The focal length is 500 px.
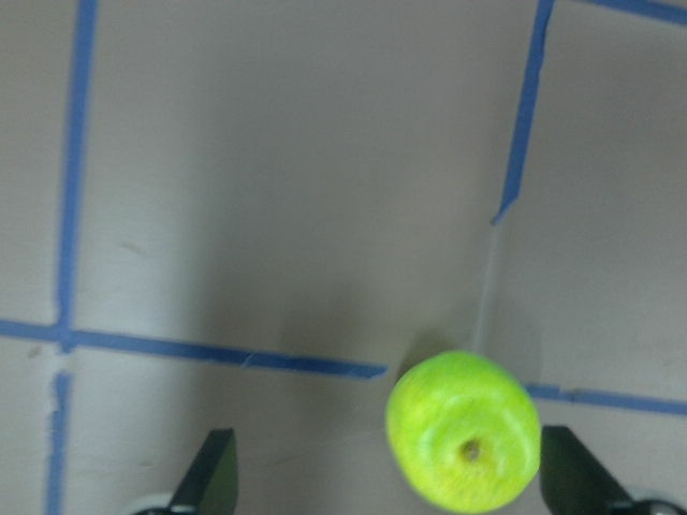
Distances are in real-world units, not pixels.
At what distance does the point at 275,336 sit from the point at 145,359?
92 millimetres

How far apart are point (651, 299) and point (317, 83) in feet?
0.96

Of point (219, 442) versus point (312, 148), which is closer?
point (219, 442)

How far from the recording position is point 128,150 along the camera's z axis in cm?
33.1

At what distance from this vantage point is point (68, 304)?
0.34 meters

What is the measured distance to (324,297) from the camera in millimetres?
353

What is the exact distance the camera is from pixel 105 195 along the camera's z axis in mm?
334

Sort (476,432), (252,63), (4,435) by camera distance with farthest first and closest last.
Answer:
(4,435) > (252,63) > (476,432)

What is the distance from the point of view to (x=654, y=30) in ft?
1.13

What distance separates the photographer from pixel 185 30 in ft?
1.06

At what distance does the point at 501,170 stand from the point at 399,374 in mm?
164

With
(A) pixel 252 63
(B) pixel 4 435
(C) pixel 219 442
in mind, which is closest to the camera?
(C) pixel 219 442

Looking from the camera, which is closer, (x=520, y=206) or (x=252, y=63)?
(x=252, y=63)

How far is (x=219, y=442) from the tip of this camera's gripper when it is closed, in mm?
53

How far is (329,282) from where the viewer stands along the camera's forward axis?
35.2cm

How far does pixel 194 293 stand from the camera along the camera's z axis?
34.6 centimetres

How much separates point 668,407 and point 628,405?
1.32 inches

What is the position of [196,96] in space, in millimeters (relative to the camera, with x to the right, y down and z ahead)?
(-99, -108, 329)

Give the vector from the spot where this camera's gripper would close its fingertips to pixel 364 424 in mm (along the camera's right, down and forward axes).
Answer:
(1, 64, 208)

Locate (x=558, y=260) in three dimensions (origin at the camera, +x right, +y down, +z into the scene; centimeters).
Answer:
(15.4, 0.0, 36.2)

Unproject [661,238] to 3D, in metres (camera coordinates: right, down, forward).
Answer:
(0.233, -0.015, 0.367)

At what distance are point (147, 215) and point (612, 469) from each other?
400 millimetres

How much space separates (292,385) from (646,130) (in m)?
0.31

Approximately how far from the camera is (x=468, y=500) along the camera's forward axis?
0.28m

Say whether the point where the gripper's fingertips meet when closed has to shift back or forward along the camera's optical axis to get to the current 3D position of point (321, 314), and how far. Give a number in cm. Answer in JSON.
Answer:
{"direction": "forward", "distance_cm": 19.4}

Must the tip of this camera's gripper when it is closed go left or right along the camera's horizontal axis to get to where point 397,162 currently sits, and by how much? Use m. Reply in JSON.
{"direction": "right", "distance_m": 0.023}

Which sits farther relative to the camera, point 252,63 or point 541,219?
point 541,219
